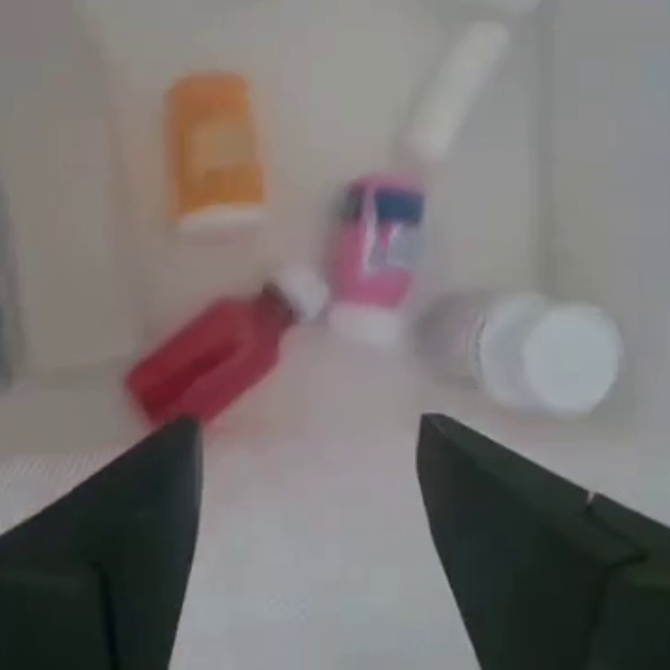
Input: For the white tube at (453, 93) and the white bottle at (549, 354), which is farther from the gripper's fingertips?
Output: white tube
Input: Does the pink-labelled box at (373, 242) lie within 100mm of the gripper's fingertips in a direct line?
Output: No.
Input: Does steering the gripper right carry it toward the red bottle at (214, 350)?
Output: No.
Input: Relative to the white tube at (453, 93), is the red bottle at (214, 350) up or down in the image?
Output: down
